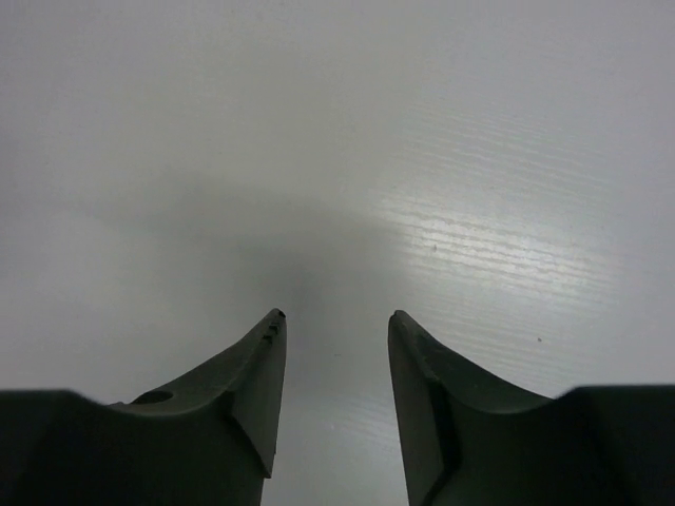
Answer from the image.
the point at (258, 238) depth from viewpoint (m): 0.248
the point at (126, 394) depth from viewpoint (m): 0.258
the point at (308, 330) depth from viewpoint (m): 0.247
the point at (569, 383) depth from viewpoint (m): 0.235
